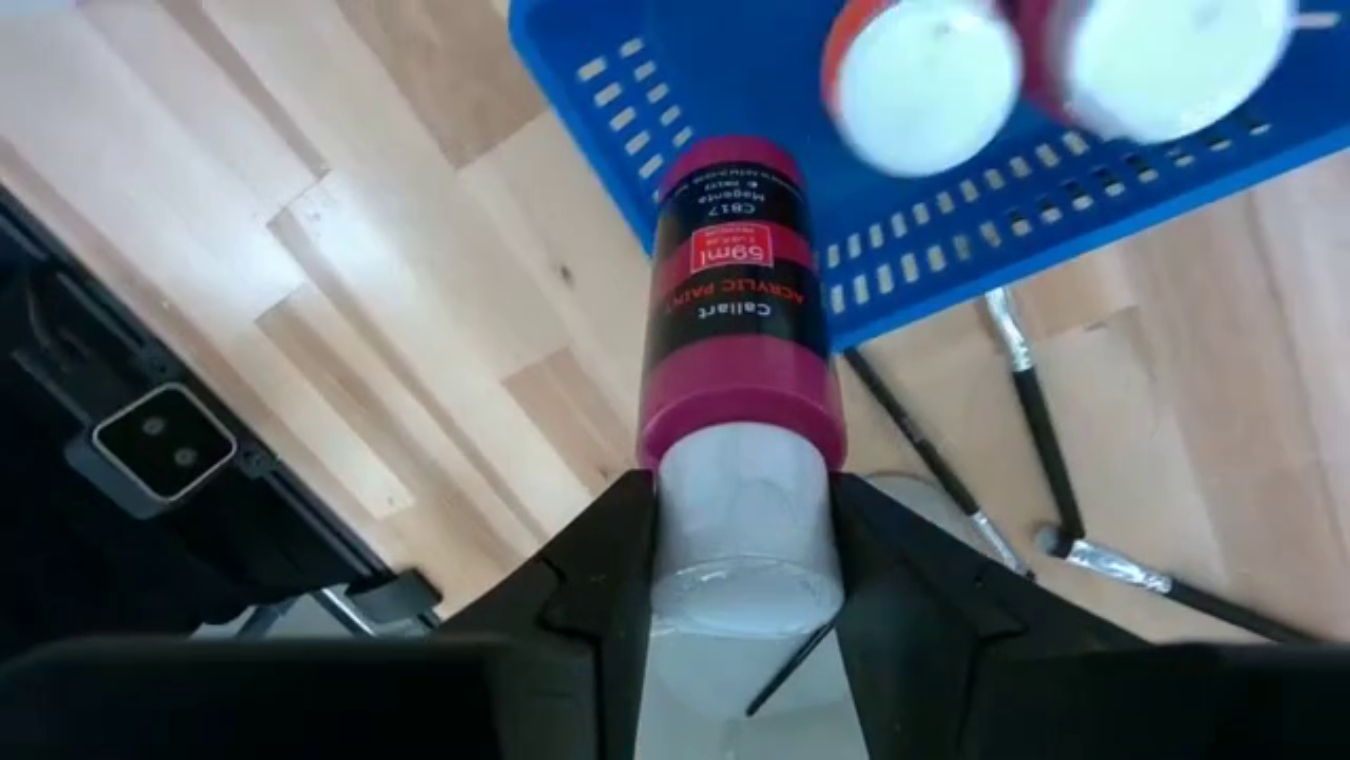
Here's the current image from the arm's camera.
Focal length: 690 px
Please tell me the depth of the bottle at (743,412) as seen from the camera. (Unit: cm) 10.1
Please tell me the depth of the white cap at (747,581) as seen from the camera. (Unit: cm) 8.9
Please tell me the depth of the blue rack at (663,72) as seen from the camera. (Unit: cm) 20.6
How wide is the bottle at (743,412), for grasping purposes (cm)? 3.1
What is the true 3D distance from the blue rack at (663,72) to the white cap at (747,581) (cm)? 16.8
